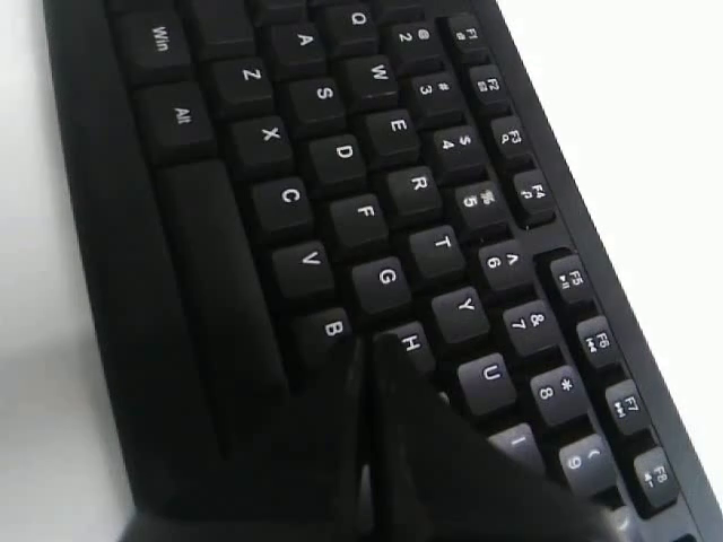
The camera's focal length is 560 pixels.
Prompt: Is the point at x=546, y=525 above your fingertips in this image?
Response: no

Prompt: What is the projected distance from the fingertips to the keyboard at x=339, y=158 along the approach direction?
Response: 5.7 cm

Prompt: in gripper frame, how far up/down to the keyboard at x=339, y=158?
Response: 4.2 cm up

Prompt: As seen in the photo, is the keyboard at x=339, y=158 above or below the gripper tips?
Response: above

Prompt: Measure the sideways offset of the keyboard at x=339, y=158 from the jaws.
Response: 0.7 cm left

